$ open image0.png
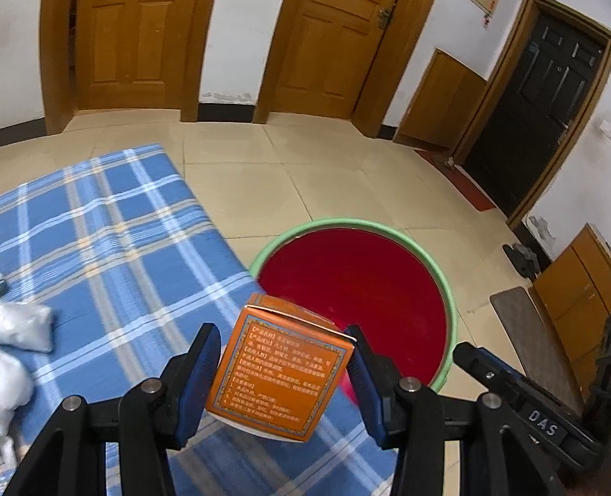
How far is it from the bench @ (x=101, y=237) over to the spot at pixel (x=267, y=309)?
approx. 210 mm
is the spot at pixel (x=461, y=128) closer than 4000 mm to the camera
yes
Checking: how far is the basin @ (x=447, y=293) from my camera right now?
approx. 313 mm
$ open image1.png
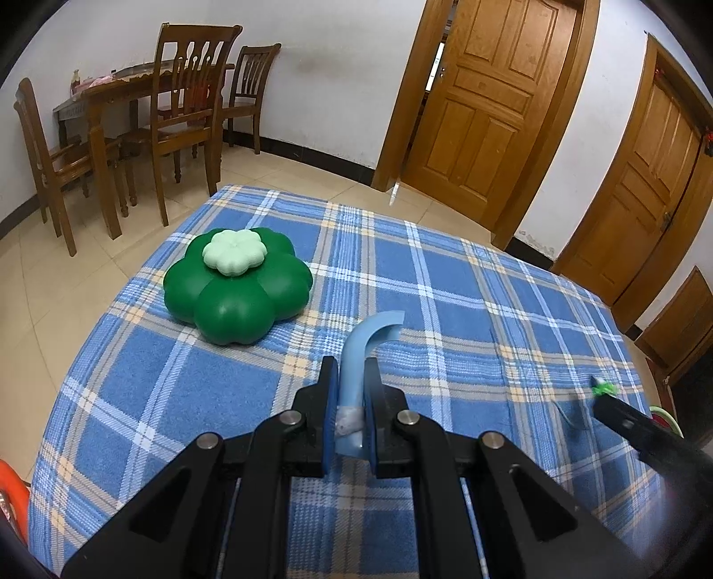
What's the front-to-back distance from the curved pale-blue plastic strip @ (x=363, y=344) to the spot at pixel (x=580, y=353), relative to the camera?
approx. 87 mm
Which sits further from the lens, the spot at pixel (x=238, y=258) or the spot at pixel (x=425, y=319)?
the spot at pixel (x=425, y=319)
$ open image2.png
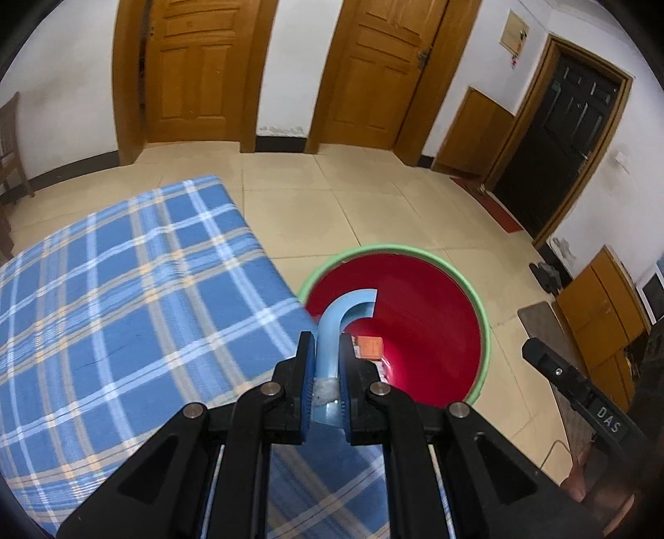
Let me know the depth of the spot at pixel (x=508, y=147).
approx. 1834 mm
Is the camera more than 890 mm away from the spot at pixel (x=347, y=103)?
yes
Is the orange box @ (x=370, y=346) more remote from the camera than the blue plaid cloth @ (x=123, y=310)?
yes
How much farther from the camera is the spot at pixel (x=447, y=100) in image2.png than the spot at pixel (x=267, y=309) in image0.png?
1421 mm
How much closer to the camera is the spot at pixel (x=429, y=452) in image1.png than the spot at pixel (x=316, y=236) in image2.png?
1074 mm
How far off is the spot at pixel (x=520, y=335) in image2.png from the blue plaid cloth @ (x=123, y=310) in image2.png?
approx. 1466 mm
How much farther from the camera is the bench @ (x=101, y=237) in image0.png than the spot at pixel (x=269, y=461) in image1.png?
158 mm
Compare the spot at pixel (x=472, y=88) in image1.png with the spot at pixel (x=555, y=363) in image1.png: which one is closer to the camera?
the spot at pixel (x=555, y=363) in image1.png
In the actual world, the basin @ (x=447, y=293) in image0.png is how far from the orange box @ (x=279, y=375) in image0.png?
approx. 286 mm
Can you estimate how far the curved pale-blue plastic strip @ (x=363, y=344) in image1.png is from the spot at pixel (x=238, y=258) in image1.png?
approx. 84 mm
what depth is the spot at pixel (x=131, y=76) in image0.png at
approx. 1339 mm
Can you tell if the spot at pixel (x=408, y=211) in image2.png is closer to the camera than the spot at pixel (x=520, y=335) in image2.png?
no
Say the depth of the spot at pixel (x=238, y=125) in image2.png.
approx. 1518 mm
